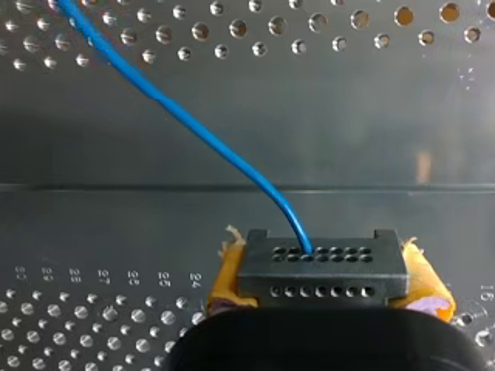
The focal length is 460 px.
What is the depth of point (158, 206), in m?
0.264
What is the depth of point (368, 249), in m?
0.123
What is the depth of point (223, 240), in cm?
26.1
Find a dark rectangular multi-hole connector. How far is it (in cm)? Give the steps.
Location: (351, 274)
Edge pixels: (240, 268), (406, 268)
Apparent span = 406 - 240 = 166 px
Actual span ≈ 4.1 cm
Depth = focal length × actual span / apparent span = 460 × 4.1 / 166 = 11.4 cm
